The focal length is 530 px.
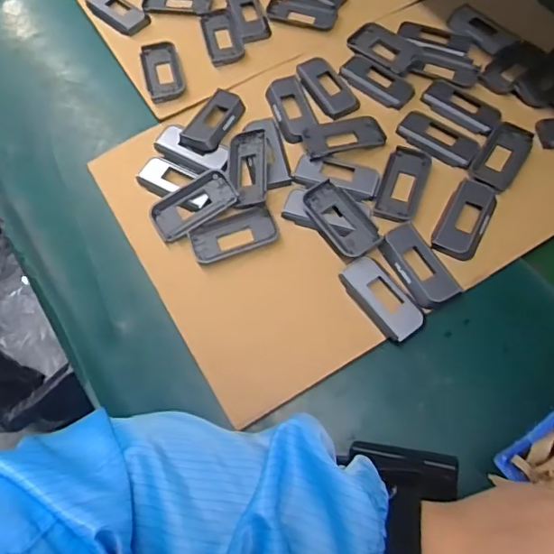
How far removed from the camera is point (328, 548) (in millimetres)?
283

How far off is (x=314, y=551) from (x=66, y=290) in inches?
11.71

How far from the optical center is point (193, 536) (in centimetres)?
29.5

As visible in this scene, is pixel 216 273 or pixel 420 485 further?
pixel 216 273

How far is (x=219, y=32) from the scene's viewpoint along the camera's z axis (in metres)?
0.559

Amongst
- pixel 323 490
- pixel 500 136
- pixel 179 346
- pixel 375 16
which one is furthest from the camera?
pixel 375 16

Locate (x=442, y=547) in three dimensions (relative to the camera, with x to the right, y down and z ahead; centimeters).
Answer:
(8.6, 14.0, 27.2)

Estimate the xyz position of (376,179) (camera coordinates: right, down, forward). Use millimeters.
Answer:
(89, -87, 470)

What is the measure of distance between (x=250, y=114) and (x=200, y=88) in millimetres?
59

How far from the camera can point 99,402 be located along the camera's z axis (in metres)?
0.416

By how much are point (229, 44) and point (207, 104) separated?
82 mm

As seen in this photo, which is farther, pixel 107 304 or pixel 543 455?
pixel 107 304

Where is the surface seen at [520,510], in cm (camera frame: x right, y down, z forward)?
(12.4, 11.9, 26.8)

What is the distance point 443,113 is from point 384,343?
0.242m

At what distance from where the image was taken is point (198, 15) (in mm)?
571

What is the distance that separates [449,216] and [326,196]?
0.108 meters

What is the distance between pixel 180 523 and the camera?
29.8cm

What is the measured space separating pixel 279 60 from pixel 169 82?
0.372 feet

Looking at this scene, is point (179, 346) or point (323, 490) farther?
point (179, 346)

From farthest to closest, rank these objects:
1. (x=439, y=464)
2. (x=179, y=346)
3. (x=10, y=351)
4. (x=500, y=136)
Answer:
(x=10, y=351) > (x=500, y=136) > (x=179, y=346) > (x=439, y=464)

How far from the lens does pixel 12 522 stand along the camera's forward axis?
24.7 centimetres

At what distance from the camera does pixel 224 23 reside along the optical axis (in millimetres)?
563

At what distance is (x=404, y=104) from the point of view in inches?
19.91
